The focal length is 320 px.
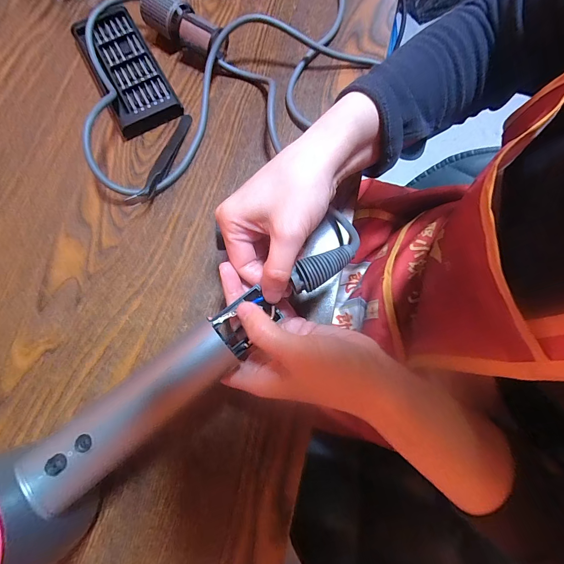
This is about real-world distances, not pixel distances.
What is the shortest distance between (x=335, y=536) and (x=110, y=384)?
0.34m

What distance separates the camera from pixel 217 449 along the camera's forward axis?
24.3cm

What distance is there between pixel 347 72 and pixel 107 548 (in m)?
0.46

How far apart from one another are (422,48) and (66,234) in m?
0.33

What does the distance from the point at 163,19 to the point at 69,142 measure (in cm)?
16.0

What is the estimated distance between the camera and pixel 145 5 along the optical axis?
0.32 meters

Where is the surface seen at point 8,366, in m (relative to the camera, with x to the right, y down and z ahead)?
(-0.223, 0.069, 0.256)

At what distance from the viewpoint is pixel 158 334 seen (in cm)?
26.3

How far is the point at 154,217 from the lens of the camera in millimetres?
289

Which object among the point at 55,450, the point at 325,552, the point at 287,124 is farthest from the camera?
the point at 325,552

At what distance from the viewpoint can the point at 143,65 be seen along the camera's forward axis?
32.0cm

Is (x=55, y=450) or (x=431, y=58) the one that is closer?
(x=55, y=450)

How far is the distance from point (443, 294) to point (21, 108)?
0.45 m

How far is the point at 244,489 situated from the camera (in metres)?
0.24

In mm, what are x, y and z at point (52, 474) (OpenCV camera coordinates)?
(-120, 100, 167)

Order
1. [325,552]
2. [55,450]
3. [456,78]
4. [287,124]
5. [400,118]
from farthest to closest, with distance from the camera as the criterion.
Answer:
[325,552] > [287,124] > [456,78] > [400,118] > [55,450]

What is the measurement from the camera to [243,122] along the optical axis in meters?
0.32

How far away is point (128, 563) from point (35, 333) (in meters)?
0.18

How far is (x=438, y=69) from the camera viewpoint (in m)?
0.23

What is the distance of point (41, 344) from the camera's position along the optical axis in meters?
0.26

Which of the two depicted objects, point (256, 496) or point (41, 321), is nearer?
point (256, 496)

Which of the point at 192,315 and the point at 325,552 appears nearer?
the point at 192,315

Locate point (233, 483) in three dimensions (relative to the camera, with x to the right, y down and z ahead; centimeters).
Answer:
(-3.6, 14.7, 23.8)
